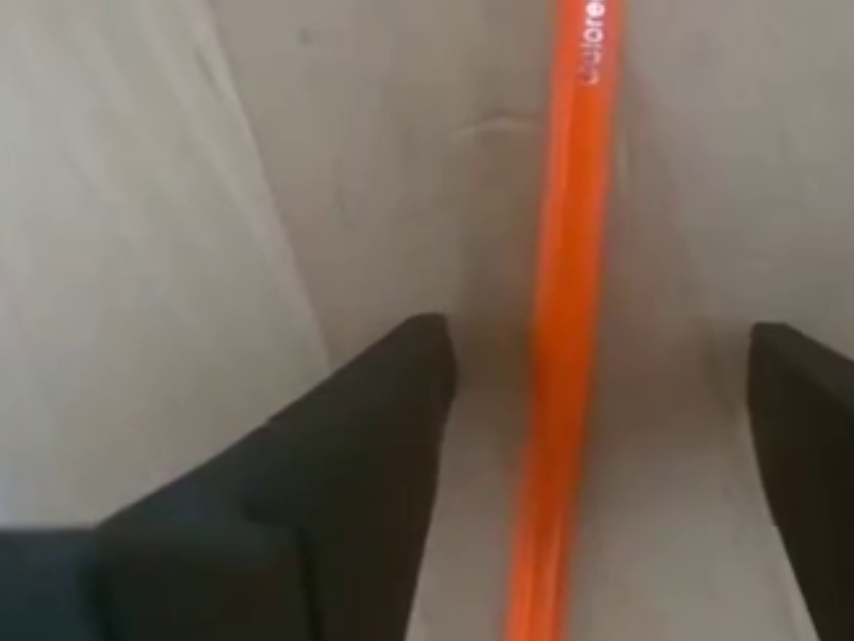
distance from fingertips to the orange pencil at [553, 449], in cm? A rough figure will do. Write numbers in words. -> One centimetre
